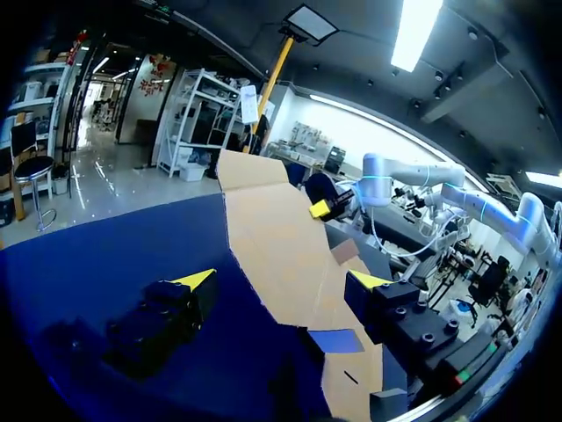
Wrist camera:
[request] Which is closer to the camera if you compare pixel (248,120) and the cardboard @ (273,229)?
Options: the cardboard @ (273,229) | pixel (248,120)
[reply] the cardboard @ (273,229)
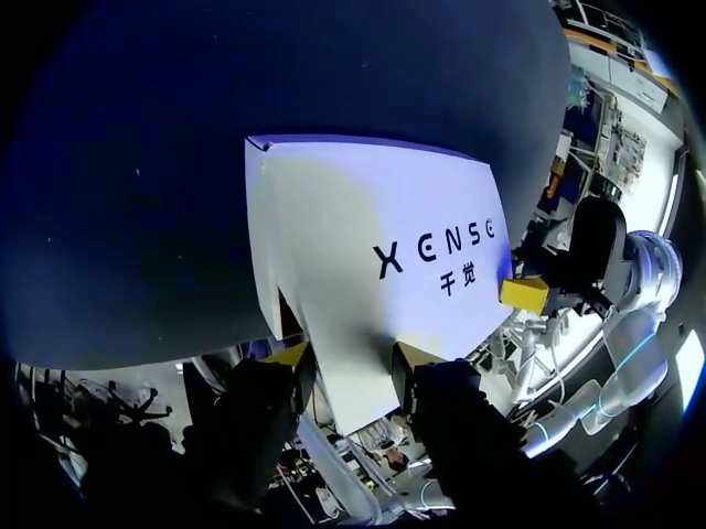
[request] Which is closer to the camera if you compare the white lid @ (375,231) and pixel (426,97)?
Options: pixel (426,97) | the white lid @ (375,231)
[reply] the white lid @ (375,231)
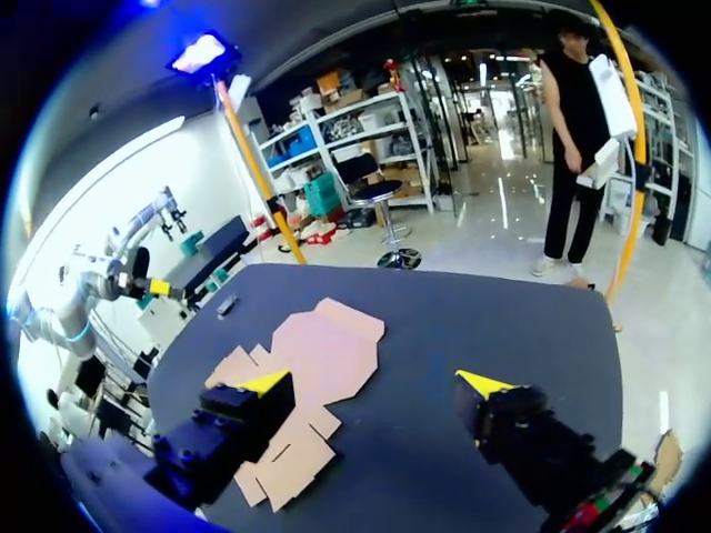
[request] Which is closer to the camera if you compare pixel (222,280) and the box @ (301,372)?
Options: the box @ (301,372) | pixel (222,280)
[reply] the box @ (301,372)
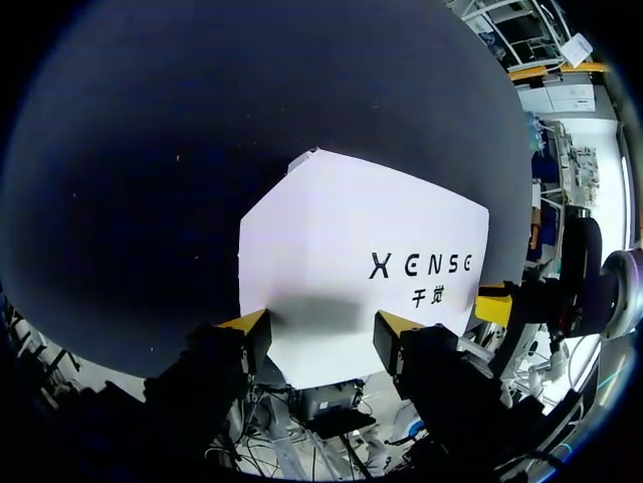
[request] Which is closer to the camera if you compare pixel (281,248) and pixel (474,240)?
Options: pixel (281,248) | pixel (474,240)
[reply] pixel (281,248)
